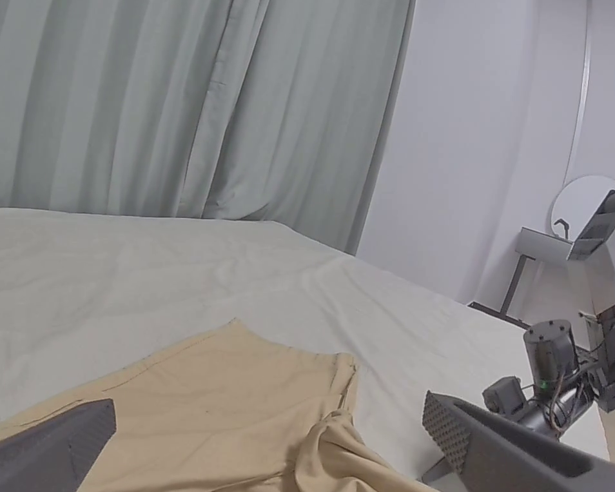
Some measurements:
Q1. The spot at column 187, row 118 vs the spot at column 97, row 196, which is nearer the lens?
A1. The spot at column 97, row 196.

Q2. The spot at column 150, row 209 or the spot at column 510, row 271, which one's closer?
A2. The spot at column 150, row 209.

Q3. How far does the spot at column 291, row 418 lie from the point of view of this shot? In cm, please.
A3. 34.7 cm.

